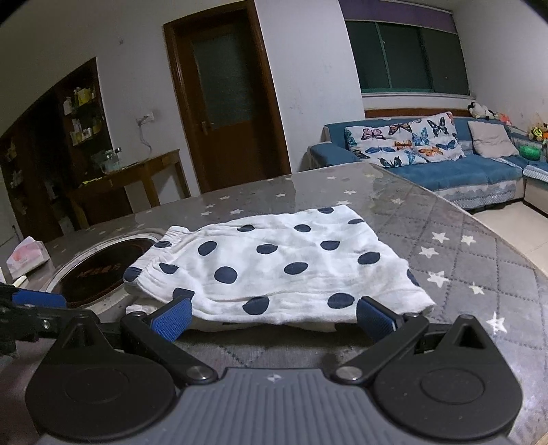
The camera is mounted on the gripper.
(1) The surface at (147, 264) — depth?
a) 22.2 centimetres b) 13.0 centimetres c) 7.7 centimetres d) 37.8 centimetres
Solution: a) 22.2 centimetres
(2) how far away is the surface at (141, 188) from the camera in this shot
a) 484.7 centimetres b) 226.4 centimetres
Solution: b) 226.4 centimetres
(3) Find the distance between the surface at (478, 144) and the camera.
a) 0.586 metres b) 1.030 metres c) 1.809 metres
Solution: c) 1.809 metres
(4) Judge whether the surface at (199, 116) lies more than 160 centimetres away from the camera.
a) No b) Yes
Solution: b) Yes
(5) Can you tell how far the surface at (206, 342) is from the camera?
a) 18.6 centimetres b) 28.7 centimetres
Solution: a) 18.6 centimetres
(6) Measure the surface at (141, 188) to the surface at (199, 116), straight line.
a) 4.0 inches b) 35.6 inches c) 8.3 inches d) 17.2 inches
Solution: b) 35.6 inches
